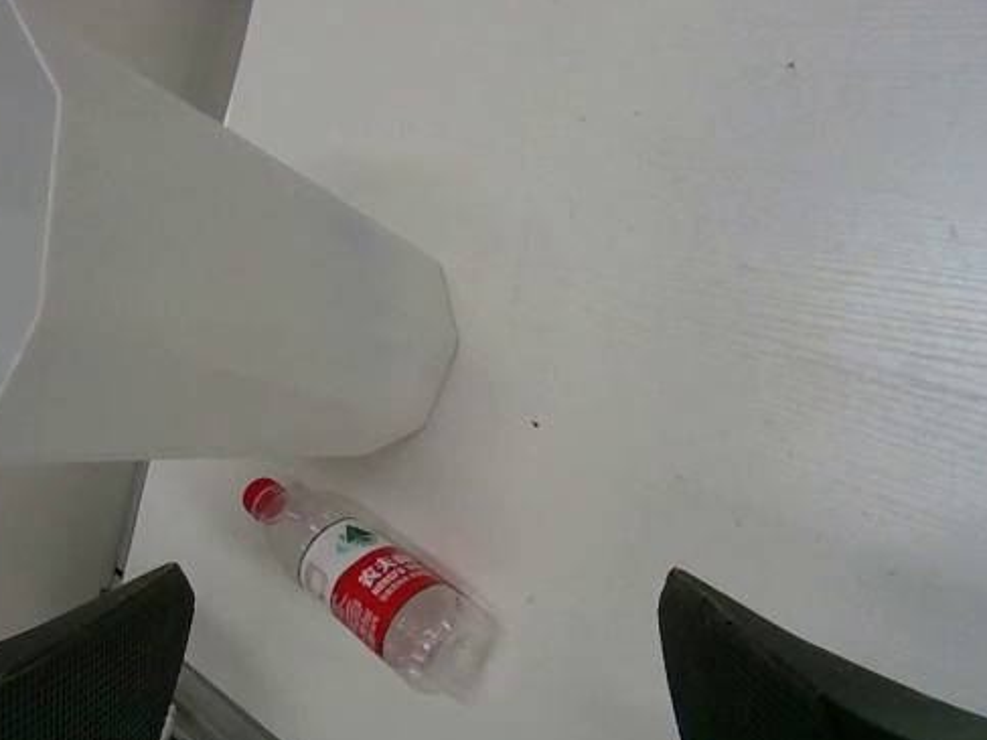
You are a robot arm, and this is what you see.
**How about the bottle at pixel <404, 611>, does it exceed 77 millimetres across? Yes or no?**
No.

